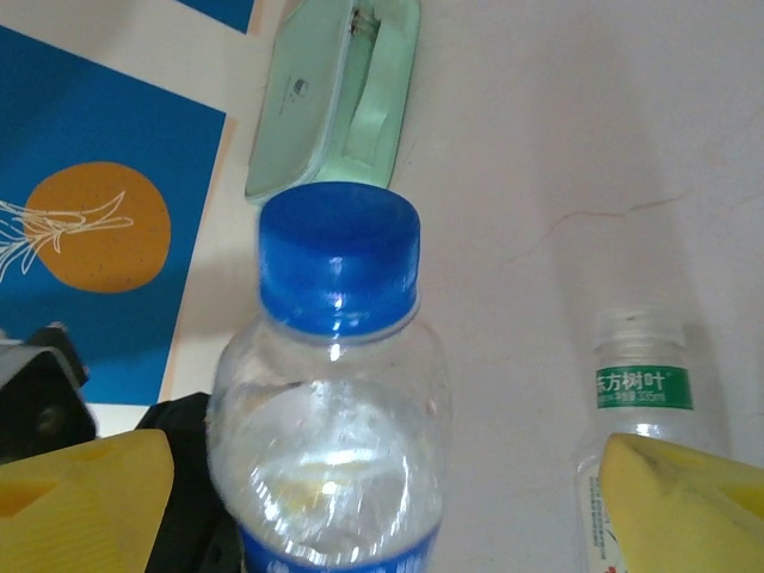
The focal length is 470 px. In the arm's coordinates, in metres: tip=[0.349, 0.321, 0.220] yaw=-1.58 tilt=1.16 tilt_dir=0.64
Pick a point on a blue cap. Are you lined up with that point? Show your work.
Blue cap: pixel (346, 289)
Spot straight below the gripper: (386, 454)
Error right in the picture: about 0.019 m (as if seen from straight overhead; perspective puts the point's pixel left of the landing spot)
Error up in the picture: about 0.025 m
Picture right, in the arm's axes = (cos(yaw), sin(yaw)) = (cos(-1.58), sin(-1.58)) = (-0.009, -1.000)
Picture up, in the arm's axes = (-sin(yaw), cos(yaw)) = (1.000, -0.009)
Move = error right * picture right + error up * picture up = 0.019 * (-0.009, -1.000) + 0.025 * (1.000, -0.009) = (0.025, -0.019) m
New position = tip + move = (0.349, 0.321) + (0.025, -0.019) = (0.374, 0.302) m
Length of the move = sqrt(0.025^2 + (-0.019)^2) = 0.031 m
Lined up (within 0.02 m)? 0.031 >= 0.02, so no
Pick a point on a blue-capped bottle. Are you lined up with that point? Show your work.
Blue-capped bottle: pixel (330, 412)
Spot straight below the gripper: (386, 454)
Error right in the picture: about 0.004 m
Error up in the picture: about 0.007 m
Picture right, in the arm's axes = (cos(yaw), sin(yaw)) = (cos(-1.58), sin(-1.58)) = (-0.009, -1.000)
Picture up, in the arm's axes = (-sin(yaw), cos(yaw)) = (1.000, -0.009)
Move = error right * picture right + error up * picture up = 0.004 * (-0.009, -1.000) + 0.007 * (1.000, -0.009) = (0.007, -0.004) m
New position = tip + move = (0.349, 0.321) + (0.007, -0.004) = (0.356, 0.317) m
Length of the move = sqrt(0.007^2 + (-0.004)^2) = 0.008 m
Lined up (within 0.02 m)? 0.008 < 0.02, so yes
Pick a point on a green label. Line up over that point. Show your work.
Green label: pixel (624, 387)
Spot straight below the gripper: (386, 454)
Error right in the picture: about -0.028 m (as if seen from straight overhead; perspective puts the point's pixel right of the landing spot)
Error up in the picture: about 0.031 m
Picture right, in the arm's axes = (cos(yaw), sin(yaw)) = (cos(-1.58), sin(-1.58)) = (-0.009, -1.000)
Picture up, in the arm's axes = (-sin(yaw), cos(yaw)) = (1.000, -0.009)
Move = error right * picture right + error up * picture up = -0.028 * (-0.009, -1.000) + 0.031 * (1.000, -0.009) = (0.031, 0.028) m
New position = tip + move = (0.349, 0.321) + (0.031, 0.028) = (0.380, 0.349) m
Length of the move = sqrt(0.031^2 + 0.028^2) = 0.042 m
Lined up before the move (within 0.02 m)? 0.042 >= 0.02, so no
